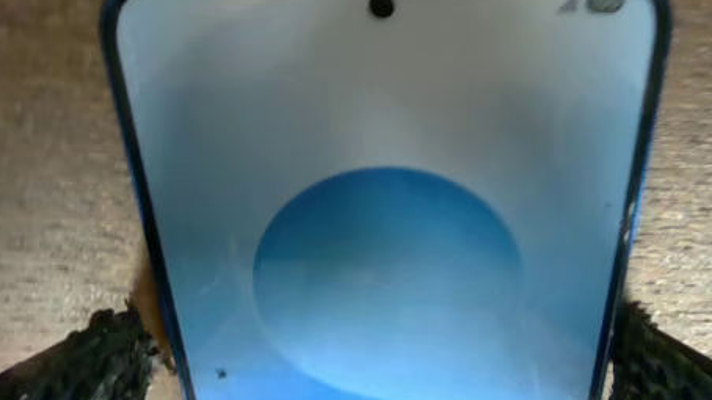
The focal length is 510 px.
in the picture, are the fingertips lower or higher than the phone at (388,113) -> Lower
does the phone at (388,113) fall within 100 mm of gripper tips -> Yes
